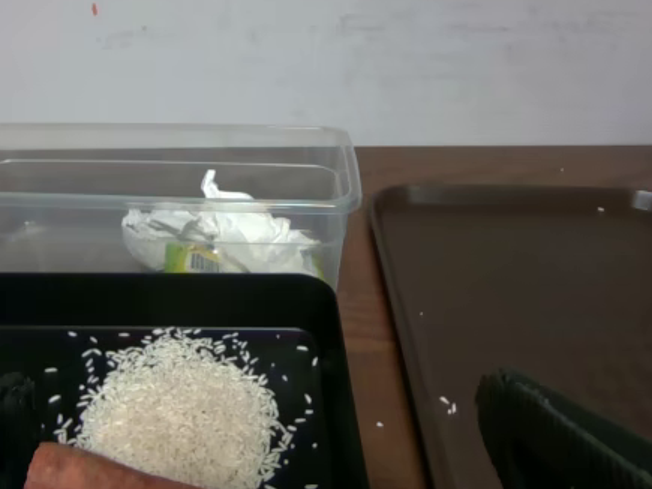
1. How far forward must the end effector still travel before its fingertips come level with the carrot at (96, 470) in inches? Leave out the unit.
3.2
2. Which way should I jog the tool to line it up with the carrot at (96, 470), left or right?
left
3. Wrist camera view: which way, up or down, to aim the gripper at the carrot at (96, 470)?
down
